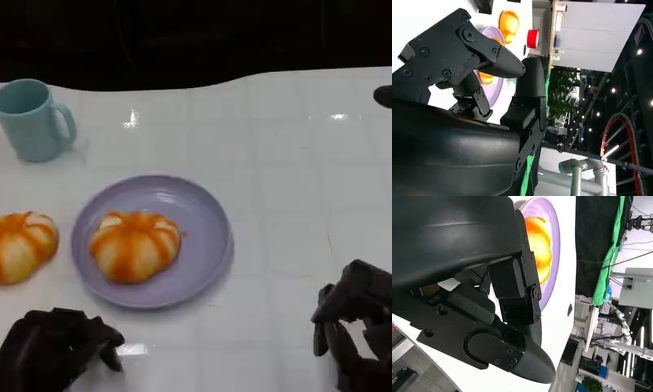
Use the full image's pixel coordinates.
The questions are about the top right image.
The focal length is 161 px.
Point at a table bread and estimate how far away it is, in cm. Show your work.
Pixel: (509, 21)
Edges: (509, 10), (509, 43)
Size in pixels = 43 - 10 = 33 px
Actual size: about 9.0 cm
Distance = focal length * actual size / size in pixels = 161 * 9.0 / 33 = 43.9 cm
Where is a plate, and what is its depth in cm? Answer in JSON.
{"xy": [494, 92], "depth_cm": 44.9}
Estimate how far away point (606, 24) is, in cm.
205.1
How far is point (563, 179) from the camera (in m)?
1.714
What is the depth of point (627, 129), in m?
3.919
